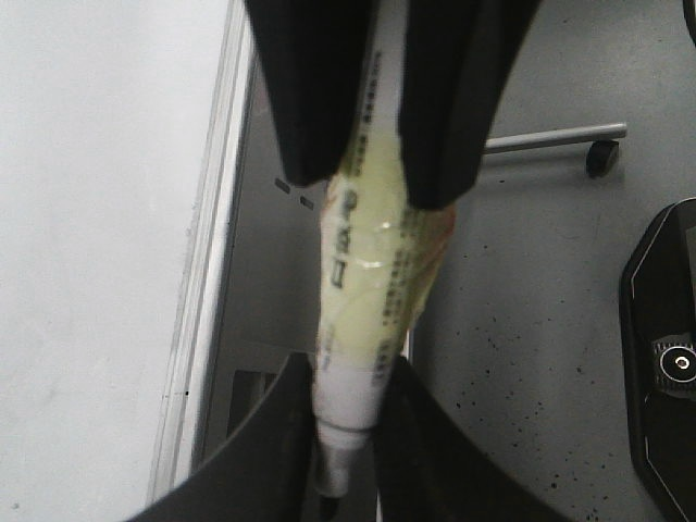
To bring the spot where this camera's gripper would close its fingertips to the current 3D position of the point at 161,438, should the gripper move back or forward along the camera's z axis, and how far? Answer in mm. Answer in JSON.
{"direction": "forward", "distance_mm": 142}

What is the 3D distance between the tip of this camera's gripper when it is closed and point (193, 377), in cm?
17.2

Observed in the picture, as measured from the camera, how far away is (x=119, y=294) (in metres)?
0.27

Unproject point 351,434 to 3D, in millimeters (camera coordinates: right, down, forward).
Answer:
(1, 36, 100)

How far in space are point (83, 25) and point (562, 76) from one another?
112.1 cm

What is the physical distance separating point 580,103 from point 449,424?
48.00 inches

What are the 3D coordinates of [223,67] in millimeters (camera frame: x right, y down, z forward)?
(-73, -100, 313)

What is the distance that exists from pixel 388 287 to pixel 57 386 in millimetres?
220

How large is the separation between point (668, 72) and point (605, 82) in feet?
0.38

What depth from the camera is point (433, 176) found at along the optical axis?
8.1 centimetres

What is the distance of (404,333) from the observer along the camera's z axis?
0.10m

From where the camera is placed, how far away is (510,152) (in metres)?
1.17

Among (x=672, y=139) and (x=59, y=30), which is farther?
(x=672, y=139)

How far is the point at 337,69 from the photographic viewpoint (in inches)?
3.23

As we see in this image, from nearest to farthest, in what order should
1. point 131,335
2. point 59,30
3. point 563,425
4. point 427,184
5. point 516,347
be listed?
point 427,184 → point 131,335 → point 59,30 → point 563,425 → point 516,347

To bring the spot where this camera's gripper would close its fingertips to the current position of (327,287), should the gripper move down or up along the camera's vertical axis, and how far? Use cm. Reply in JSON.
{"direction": "up", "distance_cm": 2.5}

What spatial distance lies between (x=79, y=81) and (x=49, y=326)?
0.419 feet

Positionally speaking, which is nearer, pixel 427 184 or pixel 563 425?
pixel 427 184

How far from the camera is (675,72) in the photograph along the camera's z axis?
1.09 meters

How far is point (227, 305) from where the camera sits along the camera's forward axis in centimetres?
36.4

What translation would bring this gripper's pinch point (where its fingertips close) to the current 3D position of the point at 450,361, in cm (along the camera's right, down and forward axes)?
(21.0, 21.8, 98.8)

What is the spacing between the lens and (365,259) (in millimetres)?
90

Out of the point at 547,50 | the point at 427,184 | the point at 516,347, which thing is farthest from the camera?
the point at 547,50

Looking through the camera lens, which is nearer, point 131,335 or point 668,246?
point 131,335

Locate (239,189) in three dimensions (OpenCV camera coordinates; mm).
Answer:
(-62, -28, 304)

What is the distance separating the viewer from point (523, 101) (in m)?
1.21
